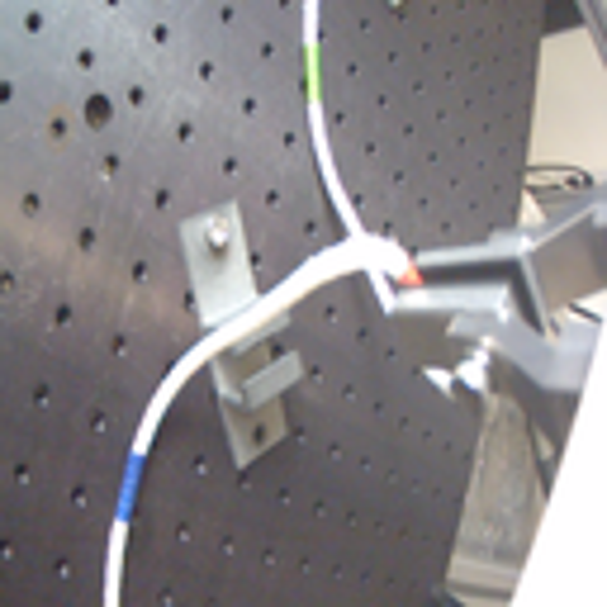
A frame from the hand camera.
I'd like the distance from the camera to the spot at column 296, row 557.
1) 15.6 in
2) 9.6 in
2
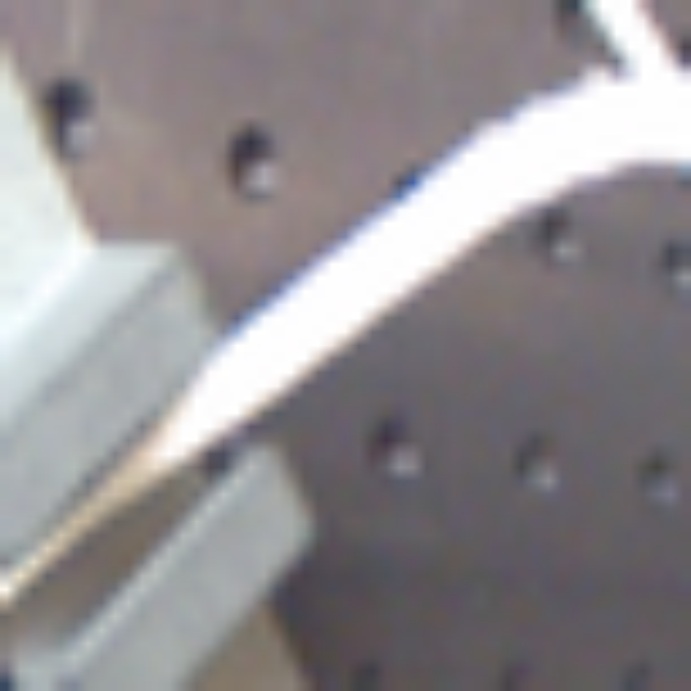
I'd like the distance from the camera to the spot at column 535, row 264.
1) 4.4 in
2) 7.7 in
2
